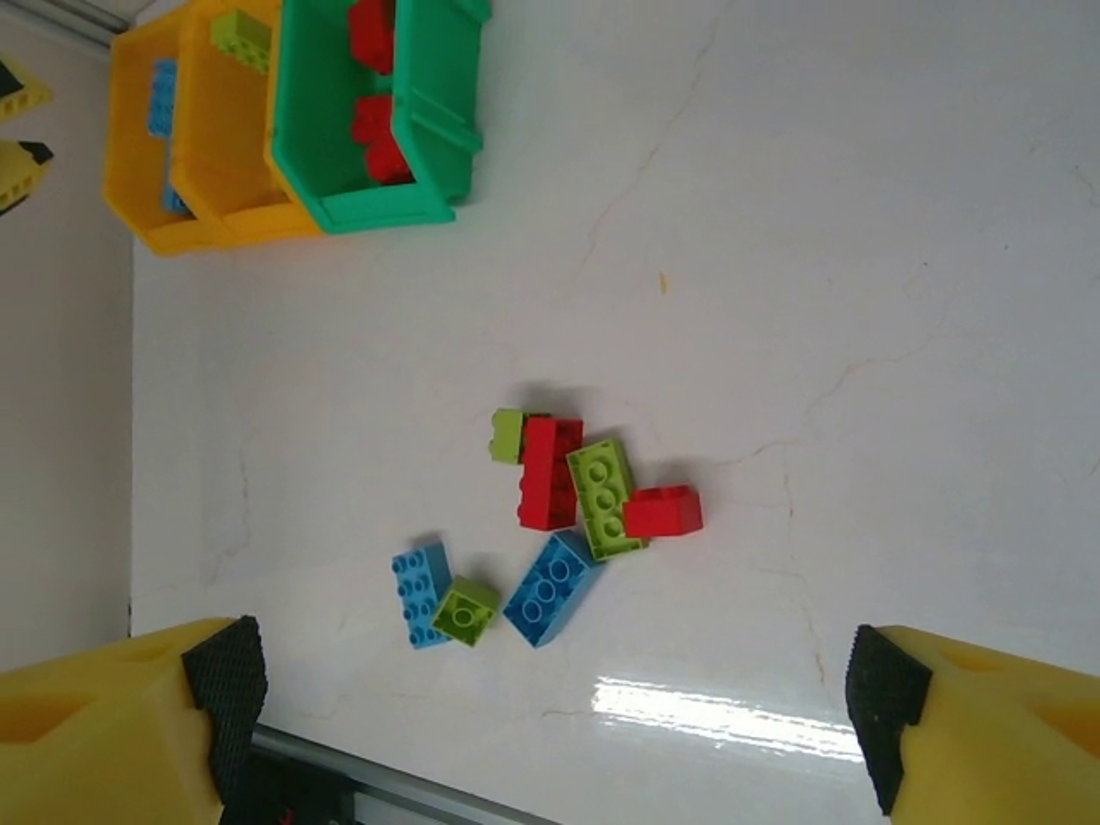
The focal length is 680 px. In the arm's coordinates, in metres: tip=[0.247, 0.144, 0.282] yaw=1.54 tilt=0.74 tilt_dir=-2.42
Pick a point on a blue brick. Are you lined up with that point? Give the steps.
Blue brick: pixel (556, 585)
Spot straight below the gripper: (854, 508)
Offset right in the picture ≈ -0.157 m
Offset up in the picture ≈ -0.052 m
Picture right, in the arm's axes = (cos(yaw), sin(yaw)) = (cos(1.54), sin(1.54)) = (0.031, 1.000)
Picture up, in the arm's axes = (-sin(yaw), cos(yaw)) = (-1.000, 0.031)
Move = offset right · picture right + offset up · picture up = -0.157 · (0.031, 1.000) + (-0.052) · (-1.000, 0.031) = (0.047, -0.159) m
New position = tip + move = (0.247, 0.144) + (0.047, -0.159) = (0.294, -0.015) m
Distance to move = √(0.047² + (-0.159)²) = 0.166 m
Lined up (within 0.02 m)? 0.166 ≥ 0.02, so no
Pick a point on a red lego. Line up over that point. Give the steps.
Red lego: pixel (662, 511)
Spot straight below the gripper: (854, 508)
Offset right in the picture ≈ -0.087 m
Offset up in the picture ≈ -0.004 m
Picture right, in the arm's axes = (cos(yaw), sin(yaw)) = (cos(1.54), sin(1.54)) = (0.031, 1.000)
Picture up, in the arm's axes = (-sin(yaw), cos(yaw)) = (-1.000, 0.031)
Move = offset right · picture right + offset up · picture up = -0.087 · (0.031, 1.000) + (-0.004) · (-1.000, 0.031) = (0.001, -0.087) m
New position = tip + move = (0.247, 0.144) + (0.001, -0.087) = (0.248, 0.057) m
Distance to move = √(0.001² + (-0.087)²) = 0.087 m
Lined up already (within 0.02 m)? 0.087 ≥ 0.02, so no
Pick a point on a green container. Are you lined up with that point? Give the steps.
Green container: pixel (437, 33)
Spot straight below the gripper: (854, 508)
Offset right in the picture ≈ -0.226 m
Offset up in the picture ≈ 0.282 m
Picture right, in the arm's axes = (cos(yaw), sin(yaw)) = (cos(1.54), sin(1.54)) = (0.031, 1.000)
Picture up, in the arm's axes = (-sin(yaw), cos(yaw)) = (-1.000, 0.031)
Move = offset right · picture right + offset up · picture up = -0.226 · (0.031, 1.000) + 0.282 · (-1.000, 0.031) = (-0.289, -0.217) m
New position = tip + move = (0.247, 0.144) + (-0.289, -0.217) = (-0.042, -0.073) m
Distance to move = √((-0.289)² + (-0.217)²) = 0.361 m
Lined up (within 0.02 m)? 0.361 ≥ 0.02, so no
